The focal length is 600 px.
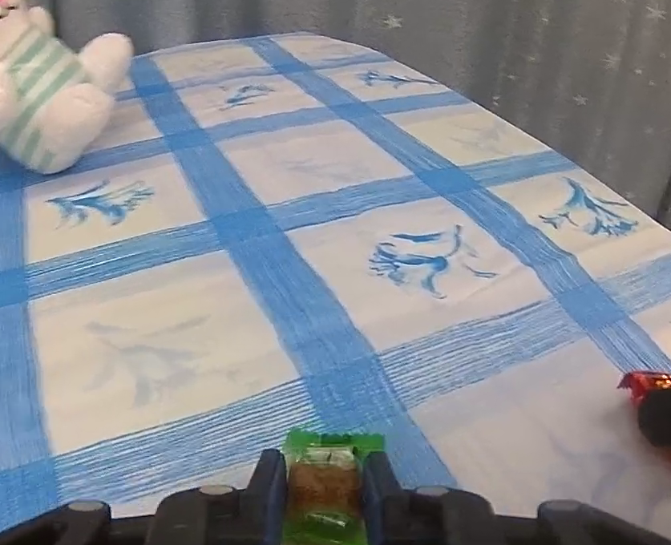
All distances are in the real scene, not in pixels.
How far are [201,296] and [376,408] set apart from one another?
0.284 ft

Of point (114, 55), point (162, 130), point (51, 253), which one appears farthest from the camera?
point (162, 130)

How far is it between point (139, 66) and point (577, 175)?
0.373 m

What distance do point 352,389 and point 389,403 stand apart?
1.4 cm

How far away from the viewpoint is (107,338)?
215mm

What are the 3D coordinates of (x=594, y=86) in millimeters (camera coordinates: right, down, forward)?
(428, -314, 895)

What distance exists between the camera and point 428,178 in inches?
12.80

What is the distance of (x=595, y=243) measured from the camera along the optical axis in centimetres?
28.4

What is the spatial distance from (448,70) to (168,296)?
603 mm

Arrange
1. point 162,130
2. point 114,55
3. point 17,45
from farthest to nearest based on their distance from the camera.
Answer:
1. point 162,130
2. point 114,55
3. point 17,45

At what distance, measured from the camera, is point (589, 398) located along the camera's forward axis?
0.204 m

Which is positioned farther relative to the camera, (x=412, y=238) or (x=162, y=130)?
(x=162, y=130)

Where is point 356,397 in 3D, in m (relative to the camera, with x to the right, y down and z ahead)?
(0.007, 0.042, 0.199)

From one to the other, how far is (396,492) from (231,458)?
0.083 meters

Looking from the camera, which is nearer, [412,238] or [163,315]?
[163,315]

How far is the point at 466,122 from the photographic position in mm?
395

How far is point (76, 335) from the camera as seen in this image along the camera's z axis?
0.216 meters

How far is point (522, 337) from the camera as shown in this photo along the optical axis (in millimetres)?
228

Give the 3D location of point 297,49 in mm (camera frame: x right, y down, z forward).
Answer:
(-35, -208, 528)

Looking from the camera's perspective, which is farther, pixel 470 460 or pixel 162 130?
pixel 162 130

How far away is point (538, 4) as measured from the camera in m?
0.813

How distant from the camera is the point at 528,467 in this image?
179 mm

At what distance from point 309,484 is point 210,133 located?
27.8 centimetres
